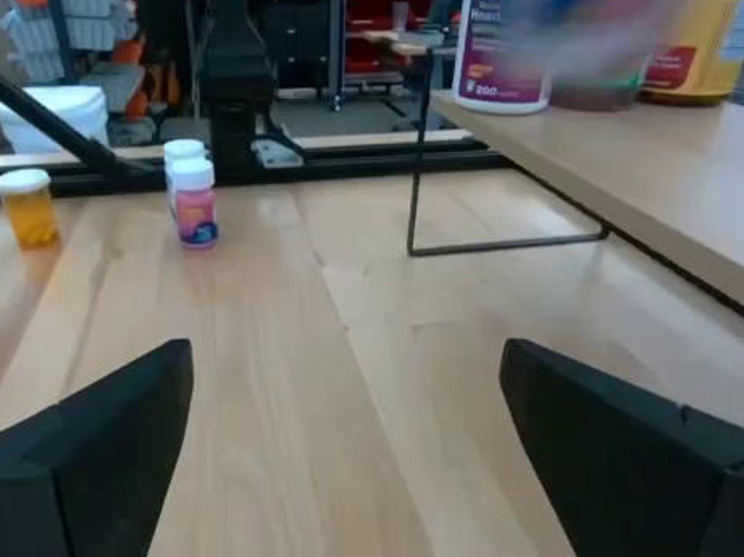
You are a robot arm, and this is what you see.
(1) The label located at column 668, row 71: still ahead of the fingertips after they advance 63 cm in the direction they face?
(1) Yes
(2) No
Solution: (2) No
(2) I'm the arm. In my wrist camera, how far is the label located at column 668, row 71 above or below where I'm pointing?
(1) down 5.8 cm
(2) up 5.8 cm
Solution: (2) up 5.8 cm
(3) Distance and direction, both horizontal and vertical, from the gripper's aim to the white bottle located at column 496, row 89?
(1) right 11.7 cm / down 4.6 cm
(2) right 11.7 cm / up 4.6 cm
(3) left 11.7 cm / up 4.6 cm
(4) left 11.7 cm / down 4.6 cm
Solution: (2) right 11.7 cm / up 4.6 cm
